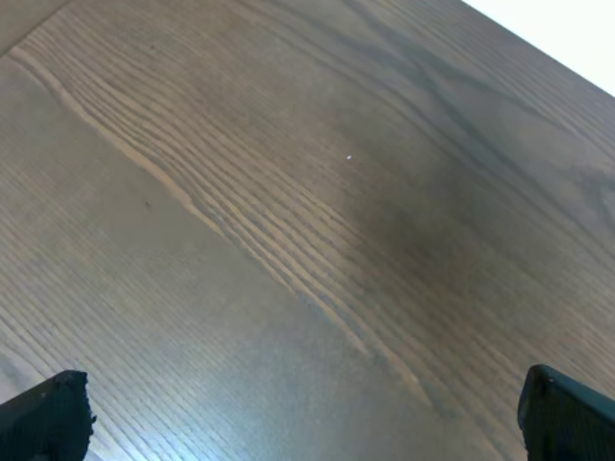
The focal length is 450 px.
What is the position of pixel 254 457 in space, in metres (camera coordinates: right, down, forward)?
(-0.040, 0.173, 0.340)

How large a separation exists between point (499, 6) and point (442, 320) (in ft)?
1.078

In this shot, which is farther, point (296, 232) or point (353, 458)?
point (296, 232)

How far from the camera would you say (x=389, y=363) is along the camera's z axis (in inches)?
14.49

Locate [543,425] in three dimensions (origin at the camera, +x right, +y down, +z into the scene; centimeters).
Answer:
(4.7, 3.9, 9.0)

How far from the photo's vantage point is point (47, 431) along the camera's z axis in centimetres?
8.0

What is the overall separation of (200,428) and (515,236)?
314 mm

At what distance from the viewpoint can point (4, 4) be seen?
0.451m

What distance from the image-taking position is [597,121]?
45.1 cm

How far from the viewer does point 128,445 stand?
1.105 ft

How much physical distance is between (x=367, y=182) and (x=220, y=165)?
0.135m

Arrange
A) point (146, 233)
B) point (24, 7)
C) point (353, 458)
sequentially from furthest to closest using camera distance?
point (24, 7) → point (146, 233) → point (353, 458)

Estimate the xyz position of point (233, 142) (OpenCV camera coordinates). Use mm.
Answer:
(-69, -82, 419)

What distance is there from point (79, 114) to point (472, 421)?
437 millimetres

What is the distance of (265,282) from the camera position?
1.251 ft

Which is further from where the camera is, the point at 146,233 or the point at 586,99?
the point at 586,99

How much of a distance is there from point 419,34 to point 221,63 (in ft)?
0.679

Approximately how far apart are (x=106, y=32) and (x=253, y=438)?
407mm

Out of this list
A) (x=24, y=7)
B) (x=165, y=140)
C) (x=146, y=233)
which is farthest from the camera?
(x=24, y=7)

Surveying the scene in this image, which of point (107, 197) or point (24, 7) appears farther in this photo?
point (24, 7)

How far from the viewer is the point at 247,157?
41.5cm

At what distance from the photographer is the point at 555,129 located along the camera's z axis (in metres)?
0.445

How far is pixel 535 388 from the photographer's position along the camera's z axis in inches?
3.66
